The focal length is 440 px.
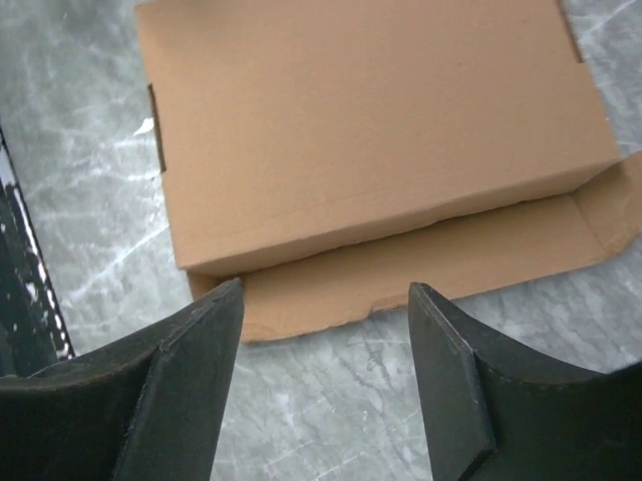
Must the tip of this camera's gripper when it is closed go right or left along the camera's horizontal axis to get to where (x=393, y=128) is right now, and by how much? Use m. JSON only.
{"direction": "right", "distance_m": 0.041}

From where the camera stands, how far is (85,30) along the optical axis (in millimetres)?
364

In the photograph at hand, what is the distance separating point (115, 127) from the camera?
0.348 meters

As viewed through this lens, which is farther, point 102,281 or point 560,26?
point 102,281

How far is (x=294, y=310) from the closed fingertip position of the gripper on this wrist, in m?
0.156

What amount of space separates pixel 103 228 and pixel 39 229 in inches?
2.08

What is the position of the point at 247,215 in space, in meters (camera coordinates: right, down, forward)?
(-0.042, -0.014, 0.256)

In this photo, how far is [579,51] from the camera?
243 mm

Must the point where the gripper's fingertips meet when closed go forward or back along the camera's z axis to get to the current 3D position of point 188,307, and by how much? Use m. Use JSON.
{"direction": "back", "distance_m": 0.029}

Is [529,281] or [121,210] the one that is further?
[121,210]

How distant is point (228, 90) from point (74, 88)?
0.170 m

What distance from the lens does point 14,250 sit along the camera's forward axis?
0.344 meters

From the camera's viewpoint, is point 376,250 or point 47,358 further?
point 47,358

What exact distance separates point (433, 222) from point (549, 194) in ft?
0.248

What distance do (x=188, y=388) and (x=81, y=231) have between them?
11.34 inches

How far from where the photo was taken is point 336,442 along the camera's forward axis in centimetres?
29.3

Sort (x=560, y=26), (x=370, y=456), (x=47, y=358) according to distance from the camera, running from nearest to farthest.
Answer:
1. (x=560, y=26)
2. (x=370, y=456)
3. (x=47, y=358)

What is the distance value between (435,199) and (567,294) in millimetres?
126

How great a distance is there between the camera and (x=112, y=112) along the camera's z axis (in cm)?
35.0

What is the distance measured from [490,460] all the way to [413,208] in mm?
184

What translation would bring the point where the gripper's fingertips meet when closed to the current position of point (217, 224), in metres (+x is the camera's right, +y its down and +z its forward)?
(-0.062, -0.027, 0.108)

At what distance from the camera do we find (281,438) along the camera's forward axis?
29.8 cm

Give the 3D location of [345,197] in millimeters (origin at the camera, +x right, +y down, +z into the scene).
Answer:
(14, -24, 250)

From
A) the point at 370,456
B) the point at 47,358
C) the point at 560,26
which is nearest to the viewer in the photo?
the point at 560,26

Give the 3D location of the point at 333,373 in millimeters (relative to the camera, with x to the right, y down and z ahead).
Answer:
(9, 91, 299)

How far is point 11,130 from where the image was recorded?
14.18 inches

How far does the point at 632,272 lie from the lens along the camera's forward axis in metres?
0.282
